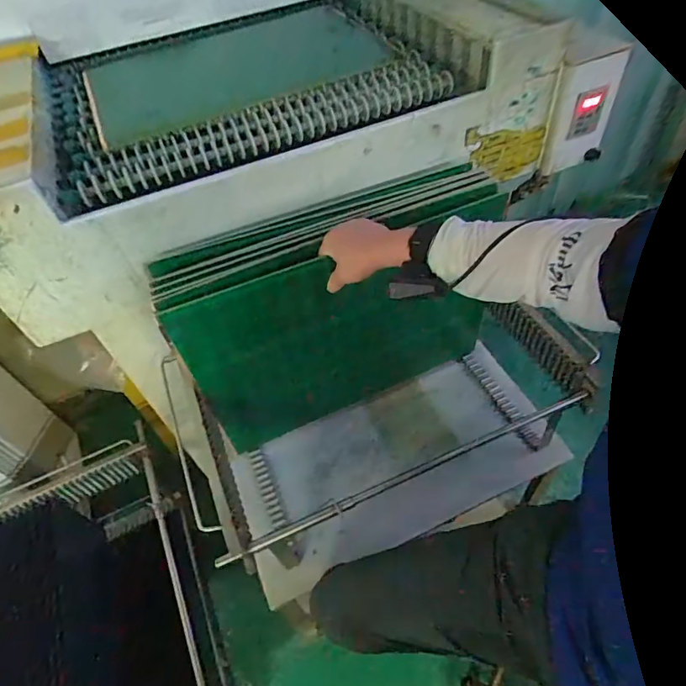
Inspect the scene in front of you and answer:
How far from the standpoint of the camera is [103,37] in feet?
3.719

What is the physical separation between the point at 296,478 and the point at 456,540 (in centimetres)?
36.9

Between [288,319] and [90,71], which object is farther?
[90,71]

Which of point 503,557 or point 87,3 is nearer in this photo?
point 503,557

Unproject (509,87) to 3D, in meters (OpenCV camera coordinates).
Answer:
(0.280, -0.430, 0.814)

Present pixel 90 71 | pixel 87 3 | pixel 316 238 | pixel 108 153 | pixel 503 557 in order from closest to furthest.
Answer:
pixel 503 557, pixel 316 238, pixel 108 153, pixel 87 3, pixel 90 71

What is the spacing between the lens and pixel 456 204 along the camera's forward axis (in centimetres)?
76.5

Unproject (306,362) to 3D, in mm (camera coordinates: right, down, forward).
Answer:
(-66, 36, 875)

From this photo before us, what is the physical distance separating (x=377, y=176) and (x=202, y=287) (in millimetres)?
366

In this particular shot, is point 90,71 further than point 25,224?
Yes

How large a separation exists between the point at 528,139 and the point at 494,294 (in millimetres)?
480

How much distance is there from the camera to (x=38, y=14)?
3.359 feet

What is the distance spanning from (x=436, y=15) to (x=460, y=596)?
983 mm

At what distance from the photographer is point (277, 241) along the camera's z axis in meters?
0.729

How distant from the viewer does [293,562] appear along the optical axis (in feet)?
2.697

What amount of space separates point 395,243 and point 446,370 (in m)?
0.477

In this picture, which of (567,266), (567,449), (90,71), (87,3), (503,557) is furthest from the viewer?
(90,71)

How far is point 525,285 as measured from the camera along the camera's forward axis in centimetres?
54.1

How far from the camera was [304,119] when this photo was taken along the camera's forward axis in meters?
0.847

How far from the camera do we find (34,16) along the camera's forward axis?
102.6 cm

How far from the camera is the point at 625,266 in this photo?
1.501ft

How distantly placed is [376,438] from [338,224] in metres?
0.452

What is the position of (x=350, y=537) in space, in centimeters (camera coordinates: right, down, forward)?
(1.4, 34.5, 85.5)
